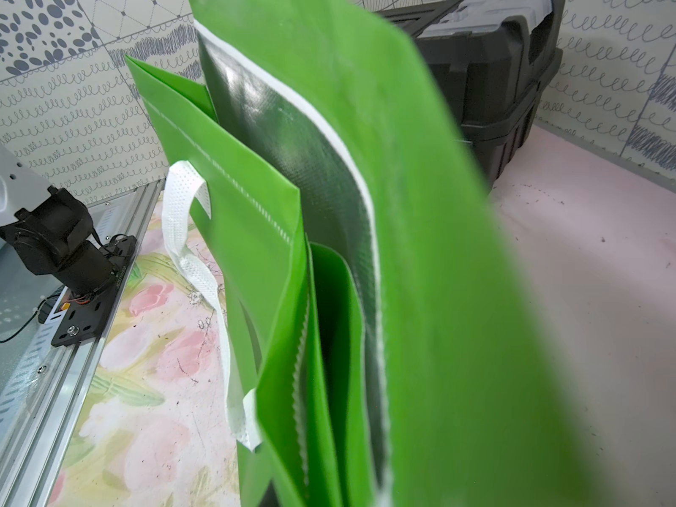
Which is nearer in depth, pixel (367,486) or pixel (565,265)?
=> pixel (367,486)
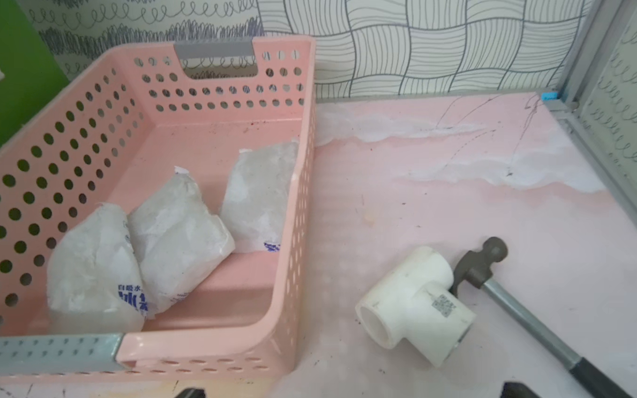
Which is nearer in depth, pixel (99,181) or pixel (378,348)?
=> pixel (378,348)
